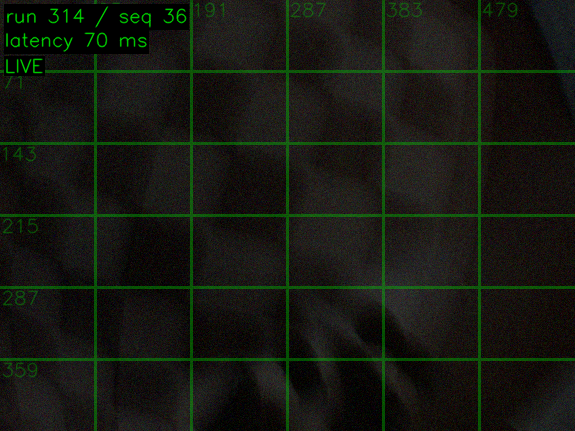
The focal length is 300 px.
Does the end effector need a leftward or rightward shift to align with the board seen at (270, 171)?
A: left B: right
A: left
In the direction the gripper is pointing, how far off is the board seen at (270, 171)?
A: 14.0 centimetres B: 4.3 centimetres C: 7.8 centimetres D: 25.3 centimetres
B: 4.3 centimetres
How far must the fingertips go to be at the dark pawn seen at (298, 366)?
0.7 centimetres
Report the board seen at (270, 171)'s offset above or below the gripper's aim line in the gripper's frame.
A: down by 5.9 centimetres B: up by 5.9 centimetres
B: up by 5.9 centimetres
